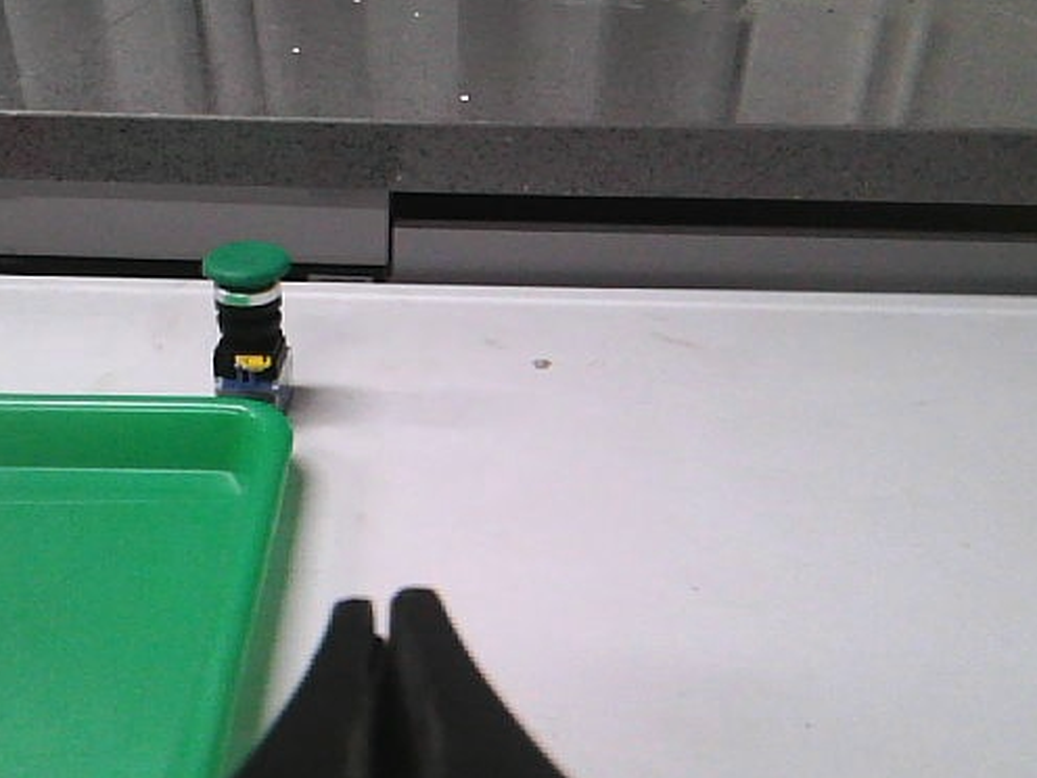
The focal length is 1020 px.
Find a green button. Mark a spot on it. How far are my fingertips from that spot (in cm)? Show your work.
Where the fingertips would meet: at (398, 672), depth ≈ 11.7 cm
Green button: at (239, 264), depth ≈ 43.9 cm
Forward = object depth − fingertip depth = 43.9 − 11.7 = 32.2 cm
Right of the fingertips ≈ -6.7 cm
Down from the fingertips ≈ -8.7 cm
Distance = √(forward² + right² + down²) = √(32.2² + (-6.7)² + (-8.7)²) = 34.0 cm
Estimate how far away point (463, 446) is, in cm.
45.5
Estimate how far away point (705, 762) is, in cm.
30.8
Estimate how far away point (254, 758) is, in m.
0.081
